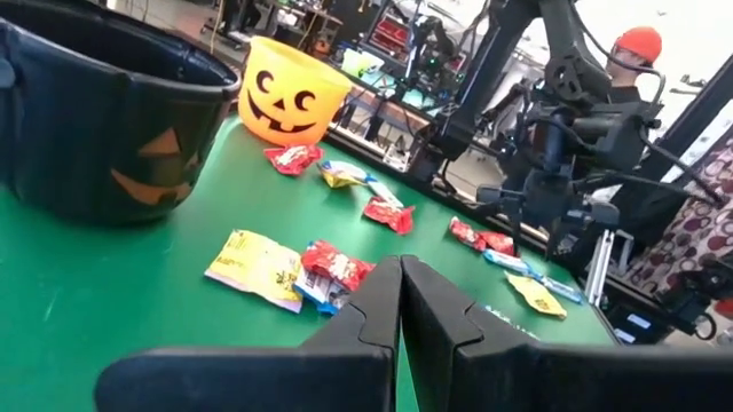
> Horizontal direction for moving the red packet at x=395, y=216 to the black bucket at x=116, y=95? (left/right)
left
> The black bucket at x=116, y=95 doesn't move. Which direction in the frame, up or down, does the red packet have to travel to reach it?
up
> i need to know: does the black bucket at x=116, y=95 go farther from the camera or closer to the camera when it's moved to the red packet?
farther
